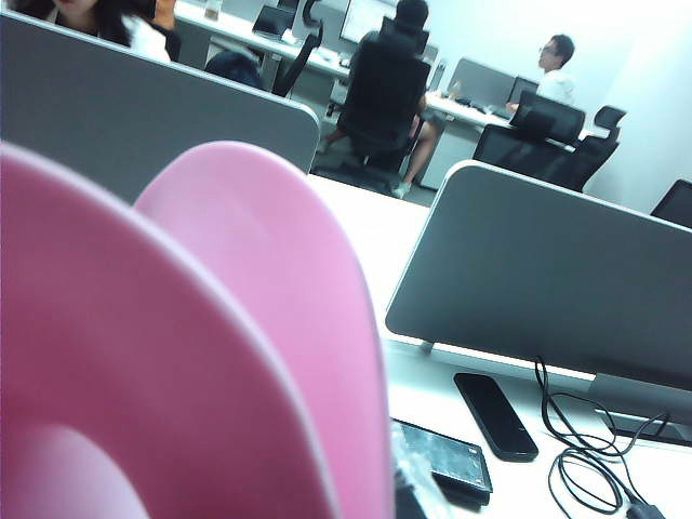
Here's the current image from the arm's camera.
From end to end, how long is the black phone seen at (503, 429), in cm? 16.5 cm
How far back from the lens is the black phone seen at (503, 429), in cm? 75.1 cm
